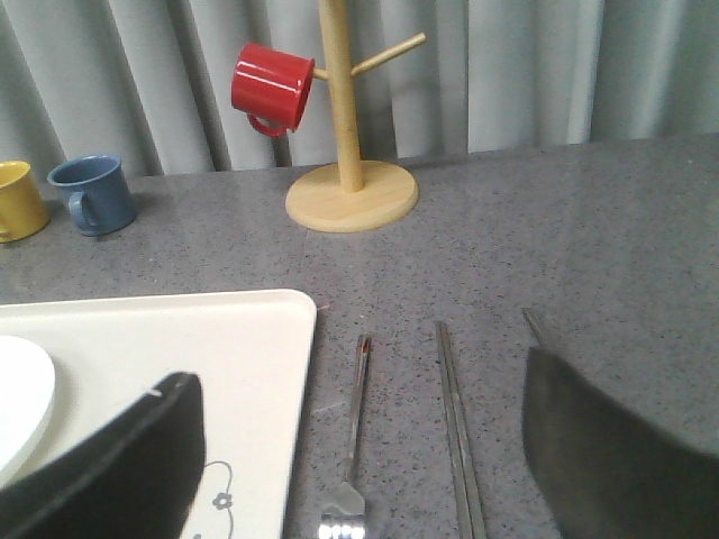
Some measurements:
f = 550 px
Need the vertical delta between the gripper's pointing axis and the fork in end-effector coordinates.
17.8cm down relative to the gripper axis.
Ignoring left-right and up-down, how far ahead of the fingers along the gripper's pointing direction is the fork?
15.2cm along the approach axis.
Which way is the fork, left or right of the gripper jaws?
The answer is left.
